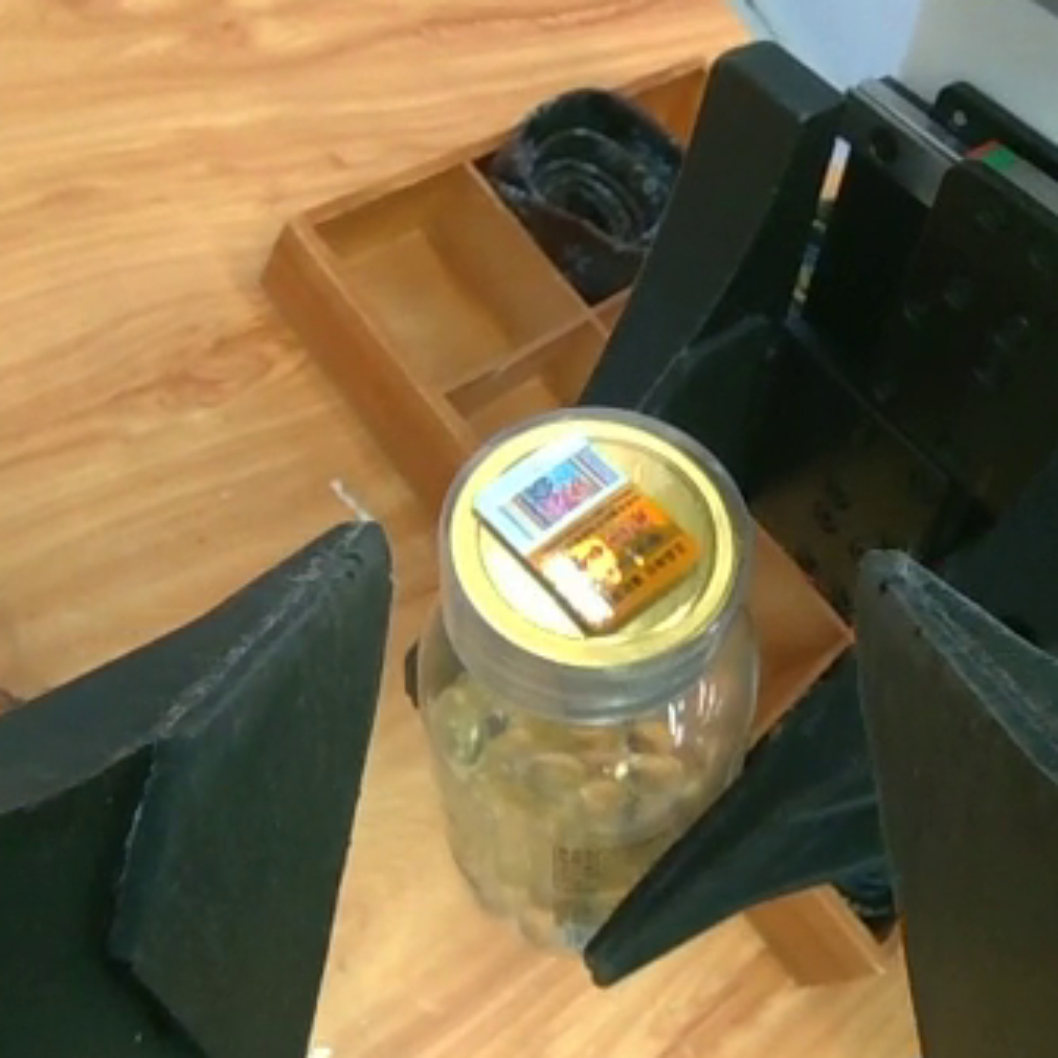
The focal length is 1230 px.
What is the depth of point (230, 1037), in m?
0.098
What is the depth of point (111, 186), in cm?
48.0
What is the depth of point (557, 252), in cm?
50.0
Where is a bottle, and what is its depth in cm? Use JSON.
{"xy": [588, 657], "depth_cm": 14.5}
